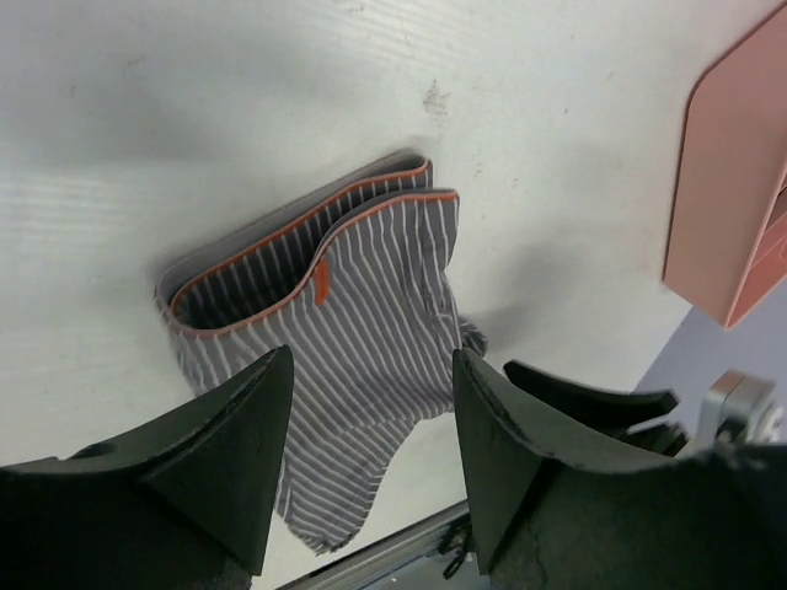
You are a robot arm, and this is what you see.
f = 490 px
Measure the gap from the fingertips to the small orange tag. Measure in centimeters. 8.0 cm
